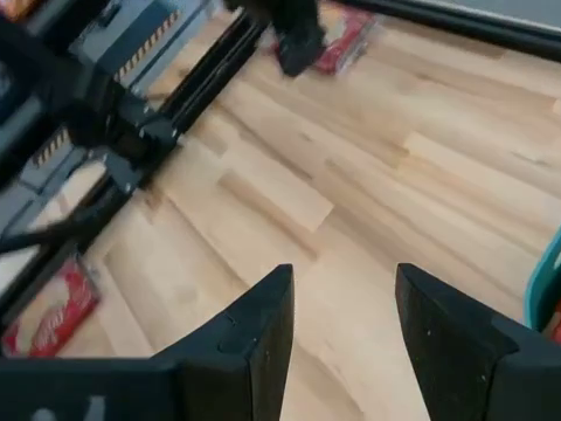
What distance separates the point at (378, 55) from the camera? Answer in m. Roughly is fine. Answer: approx. 0.50 meters
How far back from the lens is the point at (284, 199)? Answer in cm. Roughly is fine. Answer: approx. 47 centimeters
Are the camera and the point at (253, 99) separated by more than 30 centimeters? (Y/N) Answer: Y
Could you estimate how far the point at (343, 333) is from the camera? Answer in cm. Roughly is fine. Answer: approx. 36 centimeters
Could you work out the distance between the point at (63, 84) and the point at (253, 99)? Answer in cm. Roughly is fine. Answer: approx. 24 centimeters
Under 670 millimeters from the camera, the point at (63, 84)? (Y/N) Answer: Y
